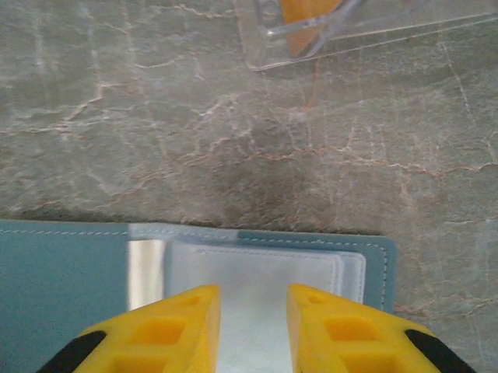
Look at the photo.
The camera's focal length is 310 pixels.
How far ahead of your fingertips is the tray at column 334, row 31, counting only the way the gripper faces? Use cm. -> around 5.1 cm
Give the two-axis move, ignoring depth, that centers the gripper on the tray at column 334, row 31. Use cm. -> right 2.9 cm; up 7.4 cm
